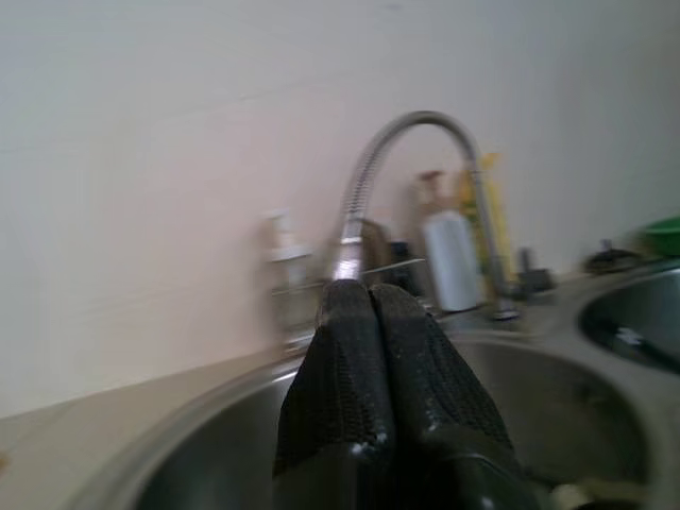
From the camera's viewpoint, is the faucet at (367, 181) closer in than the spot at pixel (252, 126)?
Yes
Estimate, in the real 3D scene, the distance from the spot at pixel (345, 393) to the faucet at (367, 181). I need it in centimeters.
33.8 centimetres
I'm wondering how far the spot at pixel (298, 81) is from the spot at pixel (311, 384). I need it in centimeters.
57.1 centimetres
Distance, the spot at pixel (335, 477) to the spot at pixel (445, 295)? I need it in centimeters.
51.2 centimetres
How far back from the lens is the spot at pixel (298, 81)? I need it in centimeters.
57.5 centimetres
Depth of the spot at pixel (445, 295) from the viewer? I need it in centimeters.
55.2 centimetres
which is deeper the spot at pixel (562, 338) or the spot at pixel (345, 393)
The spot at pixel (562, 338)
